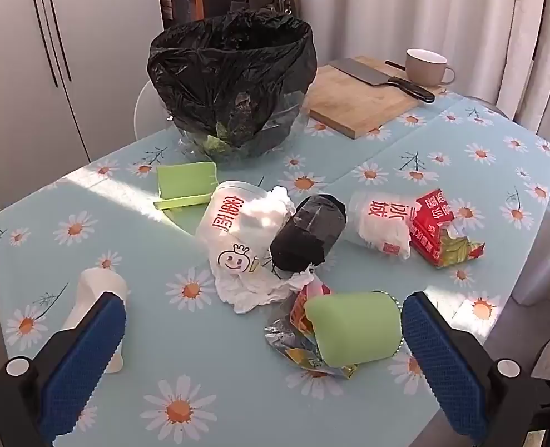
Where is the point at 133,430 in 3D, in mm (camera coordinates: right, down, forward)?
(-123, 187, 246)

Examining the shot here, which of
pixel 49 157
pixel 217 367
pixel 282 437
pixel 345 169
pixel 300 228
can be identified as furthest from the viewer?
pixel 49 157

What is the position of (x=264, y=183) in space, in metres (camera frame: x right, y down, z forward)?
(-0.014, -0.056, 0.479)

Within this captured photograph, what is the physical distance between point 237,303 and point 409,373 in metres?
0.184

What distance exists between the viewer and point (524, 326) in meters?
0.993

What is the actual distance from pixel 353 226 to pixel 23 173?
57.01 inches

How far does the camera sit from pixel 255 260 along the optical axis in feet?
1.180

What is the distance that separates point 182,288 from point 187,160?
0.239m

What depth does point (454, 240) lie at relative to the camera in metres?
0.381

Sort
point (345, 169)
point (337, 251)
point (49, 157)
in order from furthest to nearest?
point (49, 157), point (345, 169), point (337, 251)

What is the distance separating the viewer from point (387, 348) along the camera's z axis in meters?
0.286

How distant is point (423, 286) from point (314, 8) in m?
1.262

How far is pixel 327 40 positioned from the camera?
1253 millimetres

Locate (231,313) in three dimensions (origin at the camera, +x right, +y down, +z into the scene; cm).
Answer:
(-4.3, 9.2, 33.7)

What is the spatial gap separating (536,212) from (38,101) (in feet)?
5.213

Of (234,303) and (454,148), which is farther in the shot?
(454,148)

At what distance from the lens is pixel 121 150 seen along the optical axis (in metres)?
0.549

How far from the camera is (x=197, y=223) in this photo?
0.426m

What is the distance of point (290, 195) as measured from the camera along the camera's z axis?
461 mm

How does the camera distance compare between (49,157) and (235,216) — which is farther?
(49,157)

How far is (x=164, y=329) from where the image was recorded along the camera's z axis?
0.322 metres

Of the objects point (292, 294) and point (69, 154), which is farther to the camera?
point (69, 154)

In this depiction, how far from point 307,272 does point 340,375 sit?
0.340 feet
